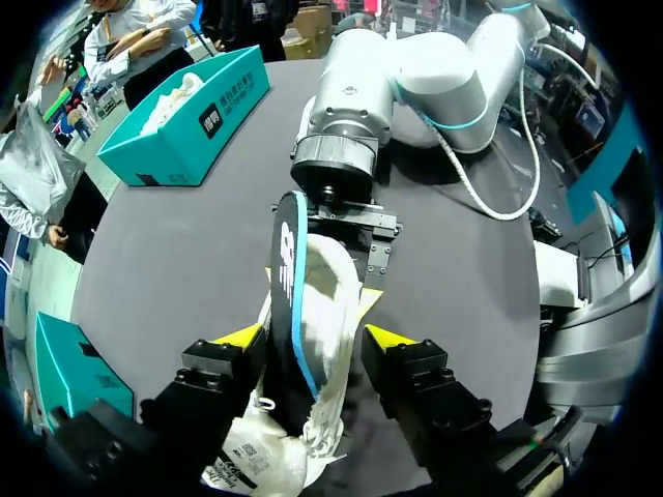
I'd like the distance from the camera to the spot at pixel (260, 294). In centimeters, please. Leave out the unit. 26.1
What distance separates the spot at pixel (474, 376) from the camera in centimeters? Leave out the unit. 19.3
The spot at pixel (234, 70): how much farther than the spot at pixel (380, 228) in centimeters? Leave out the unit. 11.5
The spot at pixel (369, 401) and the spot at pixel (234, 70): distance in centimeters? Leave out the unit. 59.9
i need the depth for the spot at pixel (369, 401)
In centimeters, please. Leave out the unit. 20.1
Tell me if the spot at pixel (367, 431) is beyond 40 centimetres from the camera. No.
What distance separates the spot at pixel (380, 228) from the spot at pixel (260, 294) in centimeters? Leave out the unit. 16.4
